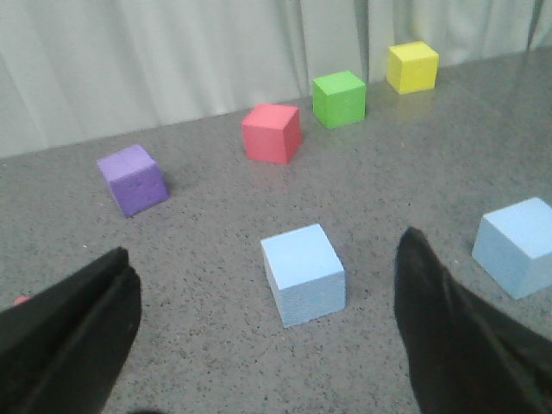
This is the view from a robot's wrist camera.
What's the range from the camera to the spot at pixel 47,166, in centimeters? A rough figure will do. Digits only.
65
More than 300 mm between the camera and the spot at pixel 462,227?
yep
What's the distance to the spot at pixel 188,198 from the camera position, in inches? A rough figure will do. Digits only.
22
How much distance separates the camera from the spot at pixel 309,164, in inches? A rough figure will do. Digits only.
23
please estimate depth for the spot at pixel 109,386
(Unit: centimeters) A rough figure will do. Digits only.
9
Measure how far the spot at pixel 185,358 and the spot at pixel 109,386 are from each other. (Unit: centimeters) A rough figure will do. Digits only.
31
